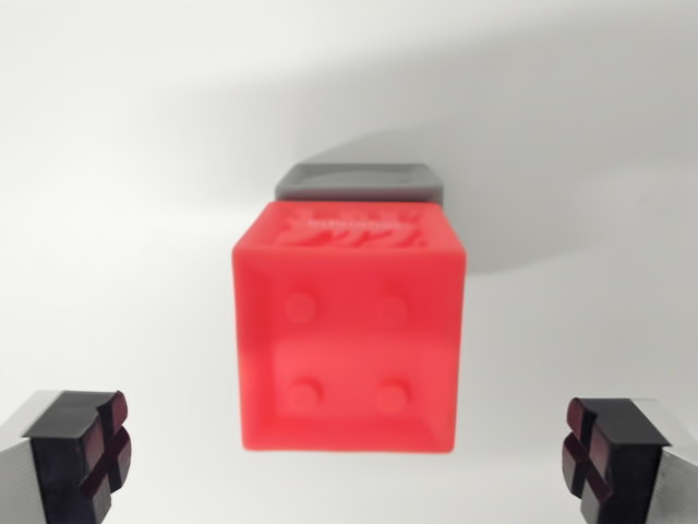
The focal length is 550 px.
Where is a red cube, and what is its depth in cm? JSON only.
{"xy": [350, 286], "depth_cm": 13.0}
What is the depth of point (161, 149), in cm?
22.4
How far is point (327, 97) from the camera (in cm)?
21.8
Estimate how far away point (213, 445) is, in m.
0.262
